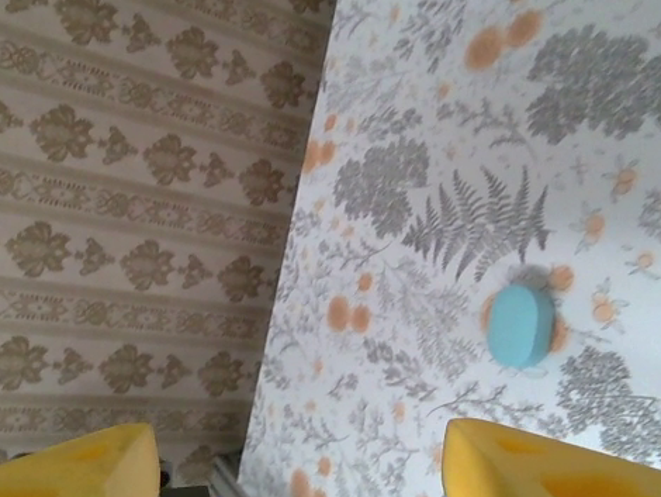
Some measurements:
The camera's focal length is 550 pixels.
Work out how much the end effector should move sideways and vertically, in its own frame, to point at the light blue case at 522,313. 16.2 centimetres right / 14.1 centimetres down
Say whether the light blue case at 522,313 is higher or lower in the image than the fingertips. higher
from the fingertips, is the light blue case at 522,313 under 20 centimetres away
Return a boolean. false
